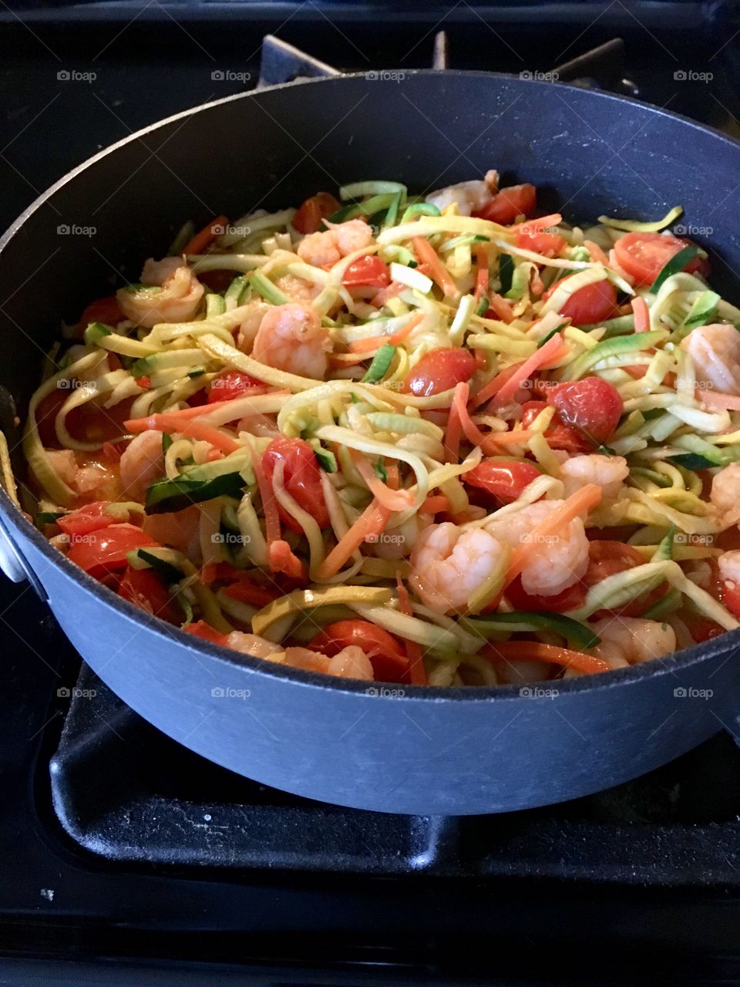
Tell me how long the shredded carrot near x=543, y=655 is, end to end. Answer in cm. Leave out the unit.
4.3
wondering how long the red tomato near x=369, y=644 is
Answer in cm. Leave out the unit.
3.2
